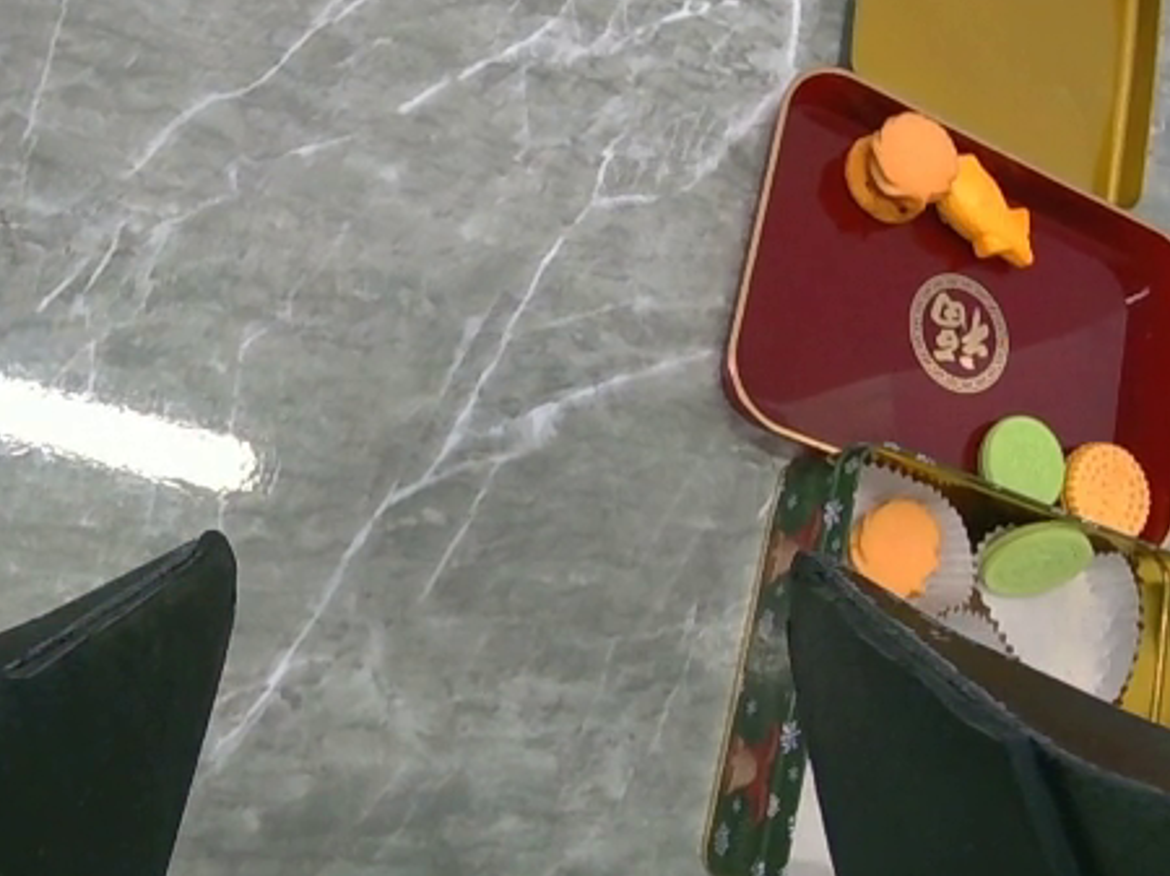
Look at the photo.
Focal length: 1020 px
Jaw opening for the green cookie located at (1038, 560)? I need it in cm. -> 4.7 centimetres
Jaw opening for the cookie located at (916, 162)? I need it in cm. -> 4.0 centimetres
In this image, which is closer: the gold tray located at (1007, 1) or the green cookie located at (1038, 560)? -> the green cookie
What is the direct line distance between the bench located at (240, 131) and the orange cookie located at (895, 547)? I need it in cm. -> 29.8 centimetres
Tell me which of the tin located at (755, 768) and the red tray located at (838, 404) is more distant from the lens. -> the red tray
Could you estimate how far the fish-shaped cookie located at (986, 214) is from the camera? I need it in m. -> 0.454 metres
